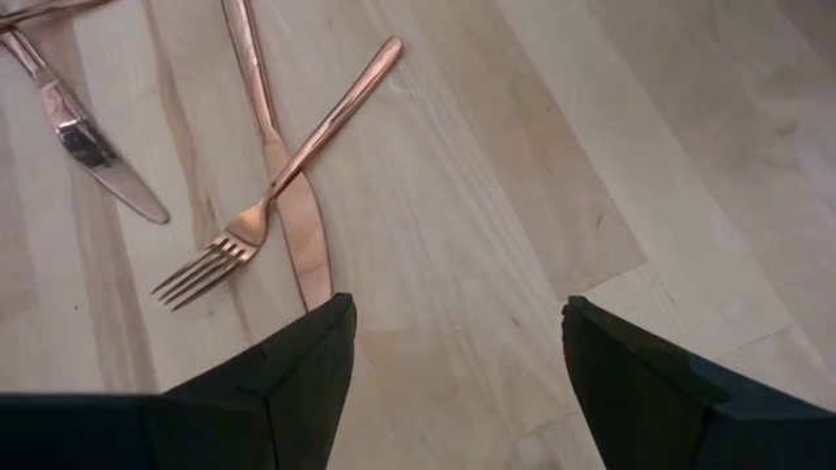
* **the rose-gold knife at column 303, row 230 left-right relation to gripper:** left
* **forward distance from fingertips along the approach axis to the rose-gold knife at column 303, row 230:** 103mm
